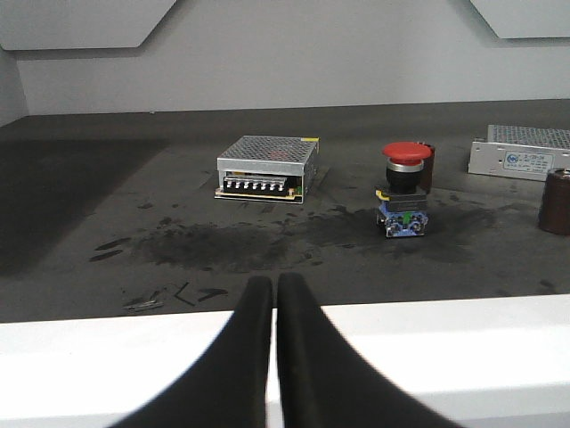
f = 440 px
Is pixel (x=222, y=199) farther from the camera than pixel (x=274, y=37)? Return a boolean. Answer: False
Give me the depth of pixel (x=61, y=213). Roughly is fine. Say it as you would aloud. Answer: Four hundred forty-nine millimetres
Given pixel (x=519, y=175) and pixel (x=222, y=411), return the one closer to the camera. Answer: Pixel (x=222, y=411)
